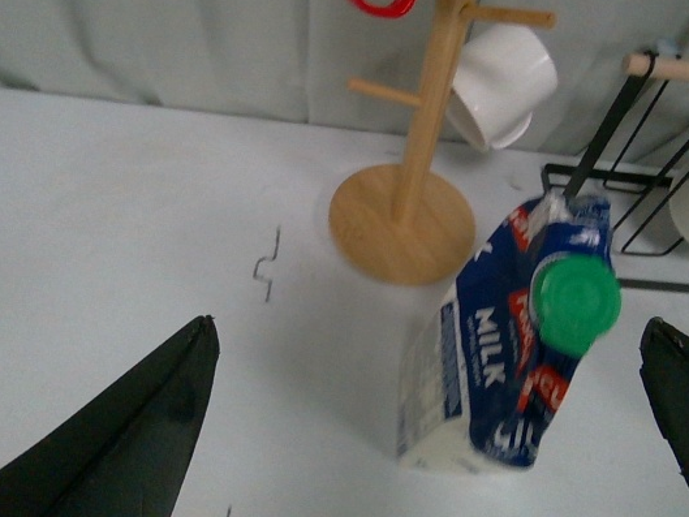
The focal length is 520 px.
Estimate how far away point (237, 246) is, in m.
0.421
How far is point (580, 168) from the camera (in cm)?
42.2
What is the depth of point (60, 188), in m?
0.439
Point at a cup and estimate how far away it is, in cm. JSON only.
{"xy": [507, 74], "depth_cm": 33.7}
